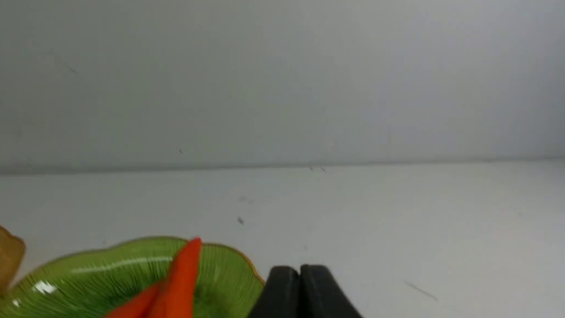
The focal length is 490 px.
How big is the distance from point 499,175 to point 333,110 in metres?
0.261

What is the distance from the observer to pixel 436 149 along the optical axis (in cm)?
78.9

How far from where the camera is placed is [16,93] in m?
0.772

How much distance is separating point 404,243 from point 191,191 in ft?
1.060

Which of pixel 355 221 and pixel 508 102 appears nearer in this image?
pixel 355 221

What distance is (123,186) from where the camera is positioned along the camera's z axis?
757 millimetres

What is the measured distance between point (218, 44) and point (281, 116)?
0.472ft

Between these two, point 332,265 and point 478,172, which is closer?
point 332,265

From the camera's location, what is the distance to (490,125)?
2.519 ft

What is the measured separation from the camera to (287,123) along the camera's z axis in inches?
30.78

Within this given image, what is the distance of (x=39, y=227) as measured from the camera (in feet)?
2.108

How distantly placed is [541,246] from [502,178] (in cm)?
18.8

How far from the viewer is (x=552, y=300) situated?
0.456 metres

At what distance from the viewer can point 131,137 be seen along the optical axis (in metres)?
0.801

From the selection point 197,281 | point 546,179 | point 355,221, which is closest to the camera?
point 197,281

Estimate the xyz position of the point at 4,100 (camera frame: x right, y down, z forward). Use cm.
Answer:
(-43.3, -9.0, 77.8)

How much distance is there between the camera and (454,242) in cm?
55.8

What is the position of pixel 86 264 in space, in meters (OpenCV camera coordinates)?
(-0.194, 0.104, 0.488)

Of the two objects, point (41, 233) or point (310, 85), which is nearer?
point (41, 233)

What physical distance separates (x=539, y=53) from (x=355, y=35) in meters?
0.264

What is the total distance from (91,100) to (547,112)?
697 mm

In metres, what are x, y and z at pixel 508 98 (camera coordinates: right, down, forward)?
(0.339, -0.090, 0.750)

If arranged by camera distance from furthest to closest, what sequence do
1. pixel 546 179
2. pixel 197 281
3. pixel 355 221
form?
pixel 546 179
pixel 355 221
pixel 197 281
